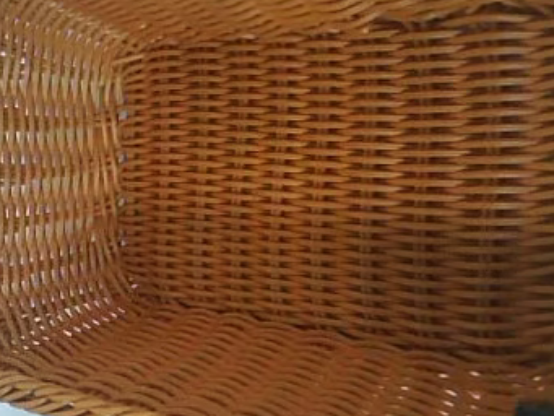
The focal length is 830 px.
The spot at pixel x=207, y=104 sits 37 cm from the camera.
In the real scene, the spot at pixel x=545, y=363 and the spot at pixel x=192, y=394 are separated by 12 cm, point to point.
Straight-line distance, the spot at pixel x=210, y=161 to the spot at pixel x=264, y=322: 8 cm.
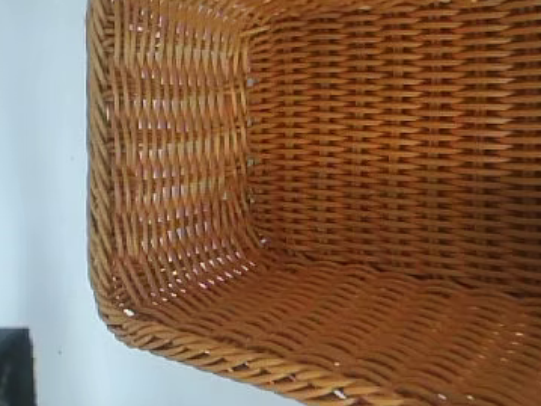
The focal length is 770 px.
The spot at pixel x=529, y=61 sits 29 cm from the camera.
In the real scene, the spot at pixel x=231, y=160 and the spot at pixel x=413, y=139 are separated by 11 cm, point to point.
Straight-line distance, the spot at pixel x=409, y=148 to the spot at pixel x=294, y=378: 11 cm.
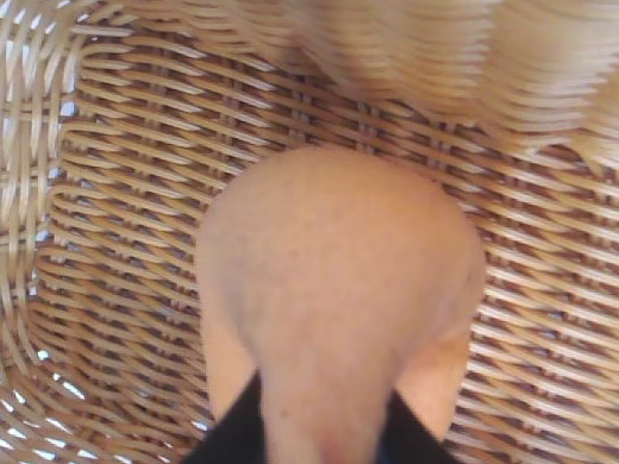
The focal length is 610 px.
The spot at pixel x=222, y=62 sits 18 cm from the camera.
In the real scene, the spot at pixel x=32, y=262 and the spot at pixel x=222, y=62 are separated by 9 cm, point to point.
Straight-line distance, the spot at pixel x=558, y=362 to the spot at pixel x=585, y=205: 4 cm.
